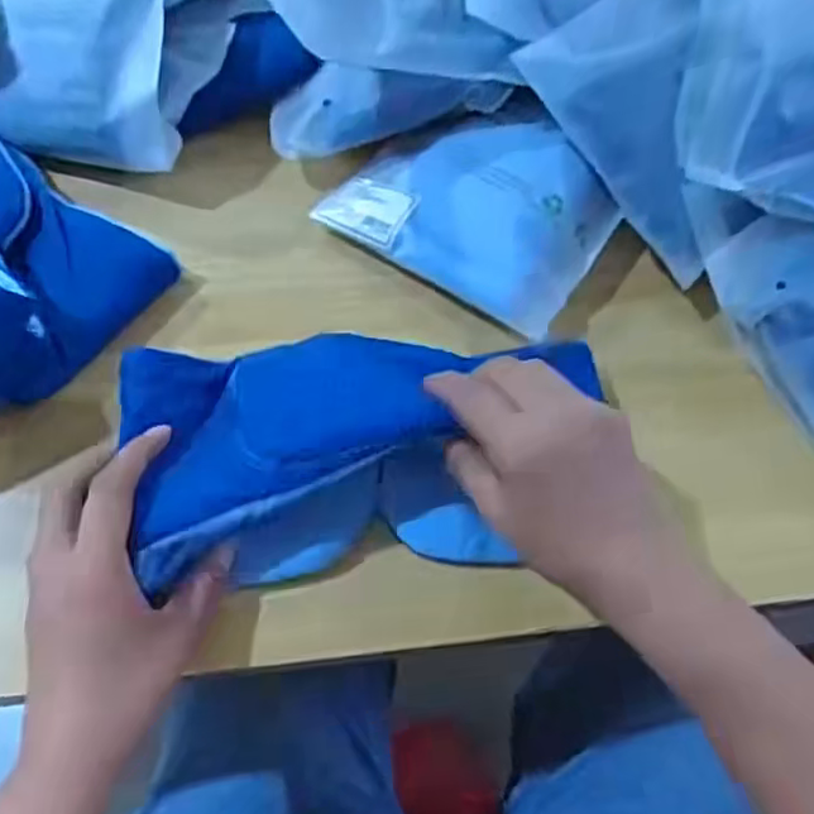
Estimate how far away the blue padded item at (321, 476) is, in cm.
37.4
